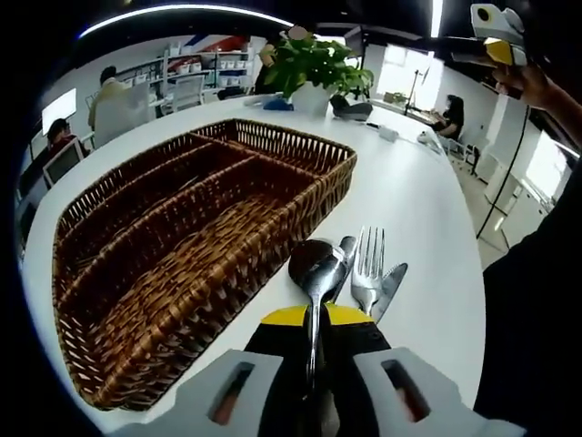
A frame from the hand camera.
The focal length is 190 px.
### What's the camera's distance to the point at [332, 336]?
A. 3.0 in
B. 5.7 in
A.

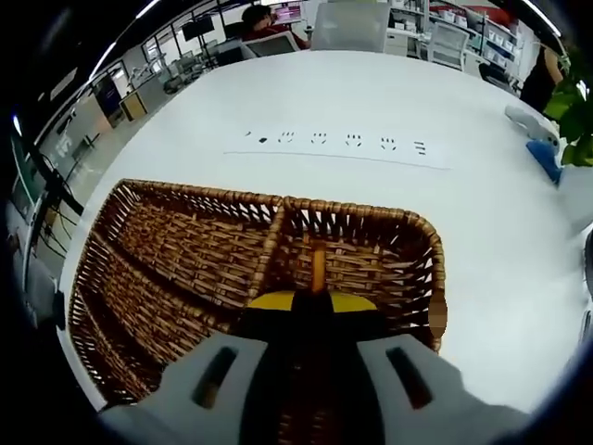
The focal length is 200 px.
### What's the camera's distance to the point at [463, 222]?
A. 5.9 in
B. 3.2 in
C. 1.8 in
A.

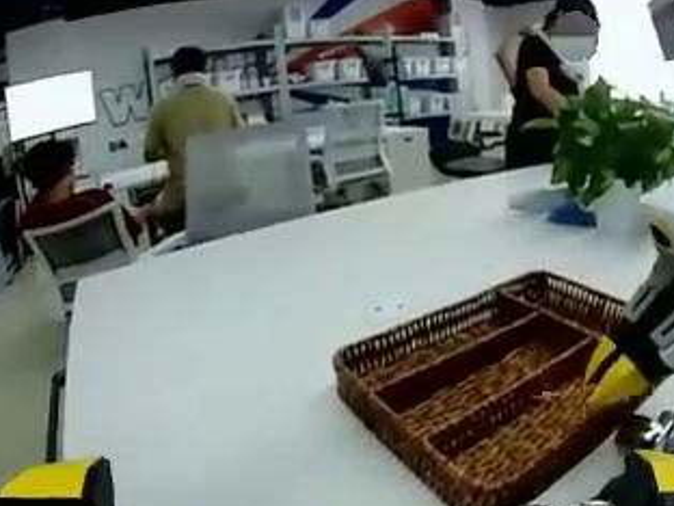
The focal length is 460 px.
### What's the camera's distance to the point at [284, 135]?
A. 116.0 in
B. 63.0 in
B.

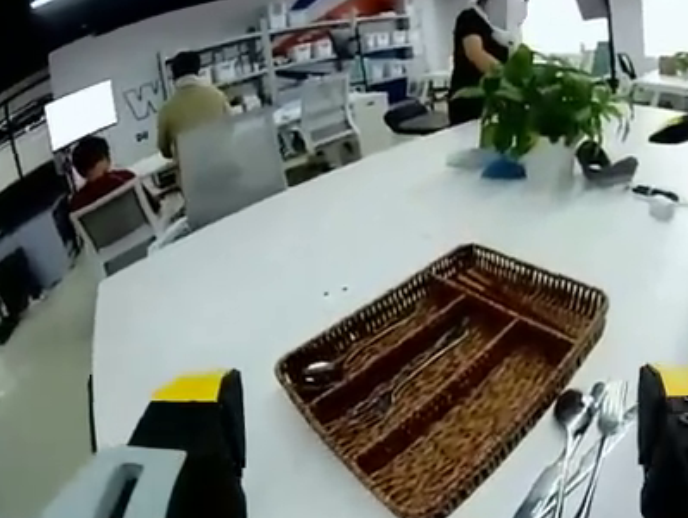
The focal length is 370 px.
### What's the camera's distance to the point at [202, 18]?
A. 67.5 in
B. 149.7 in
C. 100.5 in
B.

